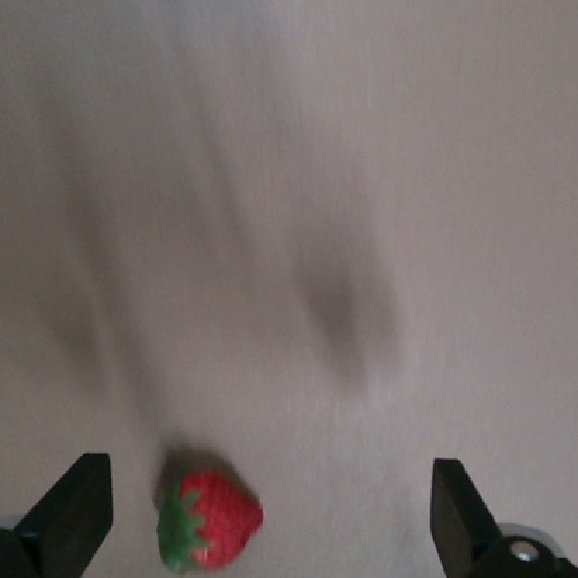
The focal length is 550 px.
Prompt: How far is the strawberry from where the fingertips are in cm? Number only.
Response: 2.9

